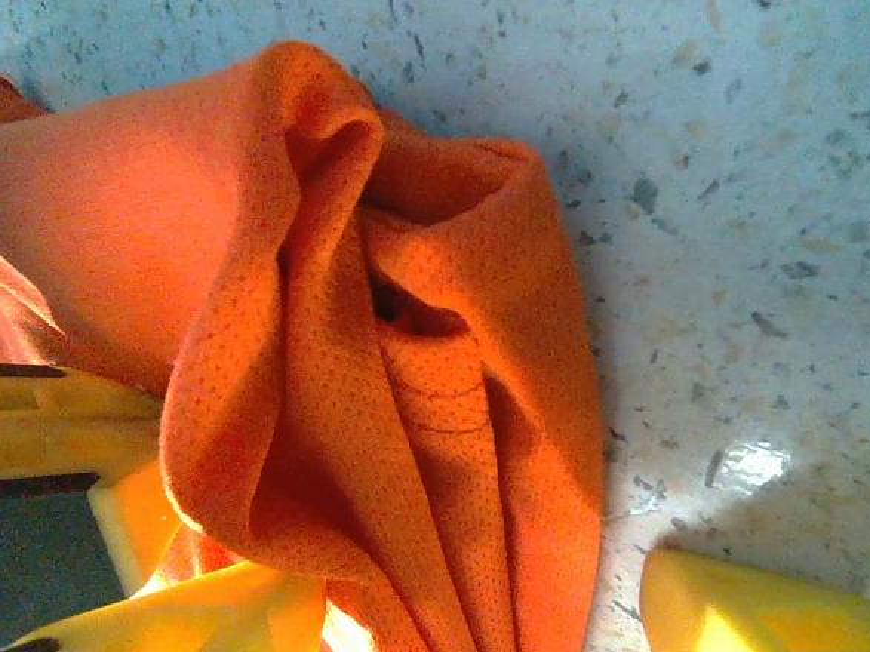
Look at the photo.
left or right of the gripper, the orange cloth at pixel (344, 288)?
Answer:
left
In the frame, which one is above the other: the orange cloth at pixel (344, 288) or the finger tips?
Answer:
the orange cloth at pixel (344, 288)
